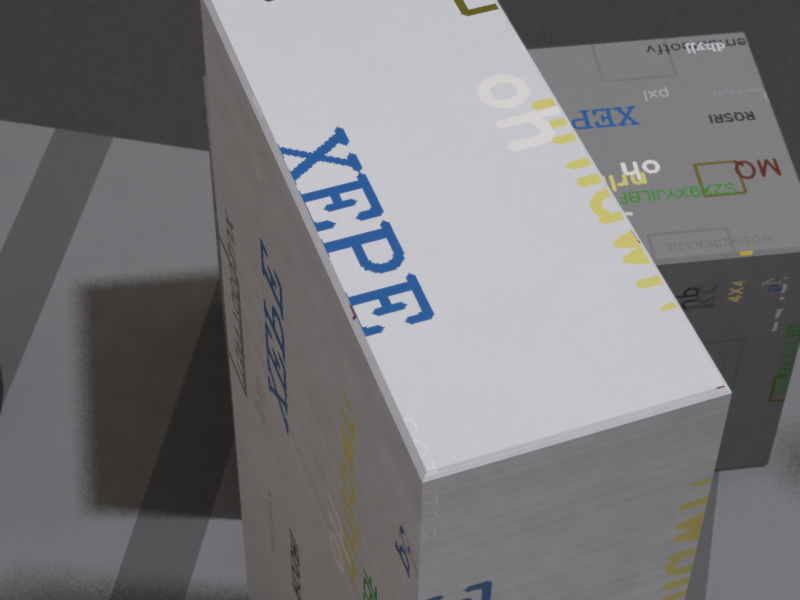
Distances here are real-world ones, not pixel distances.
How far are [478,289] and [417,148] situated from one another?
2.5 cm

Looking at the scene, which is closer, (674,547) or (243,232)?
(674,547)

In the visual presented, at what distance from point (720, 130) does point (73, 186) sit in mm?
172

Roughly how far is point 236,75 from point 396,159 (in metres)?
0.027

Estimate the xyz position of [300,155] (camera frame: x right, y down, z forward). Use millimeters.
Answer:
(-13, -18, 253)

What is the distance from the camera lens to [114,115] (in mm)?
1485

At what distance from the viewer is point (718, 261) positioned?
15.17 inches

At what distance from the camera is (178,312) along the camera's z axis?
1.536 feet

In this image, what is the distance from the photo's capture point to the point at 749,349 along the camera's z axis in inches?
16.06

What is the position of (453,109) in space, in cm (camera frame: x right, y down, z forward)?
(0.7, -2.5, 25.9)

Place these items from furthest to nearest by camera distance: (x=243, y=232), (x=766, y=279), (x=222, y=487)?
1. (x=222, y=487)
2. (x=766, y=279)
3. (x=243, y=232)

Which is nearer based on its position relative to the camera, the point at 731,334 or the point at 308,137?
the point at 308,137

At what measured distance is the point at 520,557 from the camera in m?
0.240

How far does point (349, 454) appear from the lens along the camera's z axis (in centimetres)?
25.7

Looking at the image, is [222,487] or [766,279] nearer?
[766,279]

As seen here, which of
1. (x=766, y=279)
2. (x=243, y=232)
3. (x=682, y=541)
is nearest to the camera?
(x=682, y=541)

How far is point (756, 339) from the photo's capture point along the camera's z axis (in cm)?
40.6

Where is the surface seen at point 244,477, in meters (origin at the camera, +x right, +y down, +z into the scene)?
(-0.028, 0.032, 0.355)

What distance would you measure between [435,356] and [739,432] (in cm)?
21.1

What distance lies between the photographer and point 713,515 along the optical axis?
432 millimetres

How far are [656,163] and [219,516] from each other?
0.122 metres

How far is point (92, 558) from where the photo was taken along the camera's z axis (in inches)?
16.65

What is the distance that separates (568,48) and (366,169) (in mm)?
180
